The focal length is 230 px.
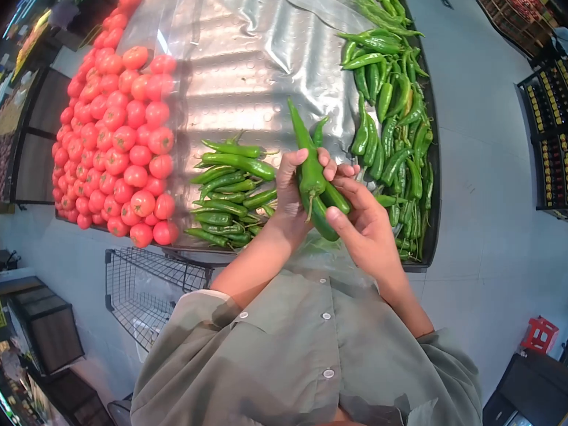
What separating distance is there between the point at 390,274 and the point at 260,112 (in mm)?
424

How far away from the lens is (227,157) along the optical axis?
476mm

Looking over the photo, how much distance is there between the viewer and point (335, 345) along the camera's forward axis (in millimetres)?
228

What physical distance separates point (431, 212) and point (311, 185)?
1.568 feet

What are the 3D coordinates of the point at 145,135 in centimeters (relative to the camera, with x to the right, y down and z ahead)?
(-35.6, -20.1, 47.8)

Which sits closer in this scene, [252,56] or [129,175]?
[252,56]

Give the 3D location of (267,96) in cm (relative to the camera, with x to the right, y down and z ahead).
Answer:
(-3.8, -26.3, 46.1)

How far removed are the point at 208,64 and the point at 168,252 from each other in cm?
126.8

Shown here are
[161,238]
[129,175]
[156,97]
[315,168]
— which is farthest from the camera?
[161,238]

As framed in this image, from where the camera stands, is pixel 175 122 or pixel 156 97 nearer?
pixel 156 97

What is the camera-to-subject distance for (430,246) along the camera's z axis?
52.6cm

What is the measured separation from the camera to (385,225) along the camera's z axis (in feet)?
0.889

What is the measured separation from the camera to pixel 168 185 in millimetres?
562

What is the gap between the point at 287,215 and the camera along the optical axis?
0.332m

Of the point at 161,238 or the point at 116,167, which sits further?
the point at 161,238

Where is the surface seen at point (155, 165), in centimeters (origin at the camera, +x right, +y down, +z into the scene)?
(-32.2, -12.2, 49.5)

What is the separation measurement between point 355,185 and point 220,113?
14.92 inches

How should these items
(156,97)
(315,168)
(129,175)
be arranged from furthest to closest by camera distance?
1. (129,175)
2. (156,97)
3. (315,168)

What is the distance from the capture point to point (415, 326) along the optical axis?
0.292m

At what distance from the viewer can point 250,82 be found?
44.7 centimetres

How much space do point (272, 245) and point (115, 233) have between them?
1.814ft

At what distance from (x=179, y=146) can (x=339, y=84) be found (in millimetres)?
443

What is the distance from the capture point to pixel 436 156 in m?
0.526
